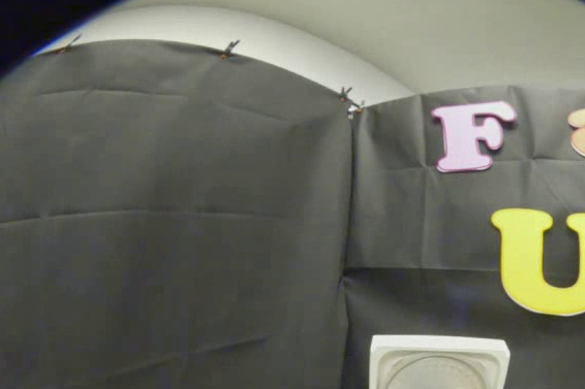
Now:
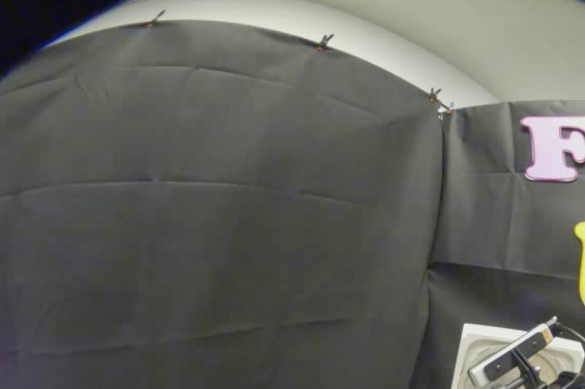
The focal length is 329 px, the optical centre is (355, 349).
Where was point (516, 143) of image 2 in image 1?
[427, 136]
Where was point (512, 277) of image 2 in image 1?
[430, 275]
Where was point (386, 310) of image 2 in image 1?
[301, 323]
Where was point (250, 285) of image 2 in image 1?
[153, 315]
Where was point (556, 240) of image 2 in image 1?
[473, 232]
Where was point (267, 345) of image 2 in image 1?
[179, 375]
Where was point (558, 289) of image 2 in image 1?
[479, 282]
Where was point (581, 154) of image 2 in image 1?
[495, 140]
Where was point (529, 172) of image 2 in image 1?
[441, 164]
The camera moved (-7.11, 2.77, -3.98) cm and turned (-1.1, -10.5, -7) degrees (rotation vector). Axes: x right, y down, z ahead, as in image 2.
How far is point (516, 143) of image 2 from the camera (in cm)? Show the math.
Match in image 1: (427, 136)
Lens distortion: too large to triangulate
Depth ≈ 91.5 cm
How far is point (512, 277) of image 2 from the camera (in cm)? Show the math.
Match in image 1: (430, 275)
Lens distortion: too large to triangulate
Depth ≈ 99.8 cm
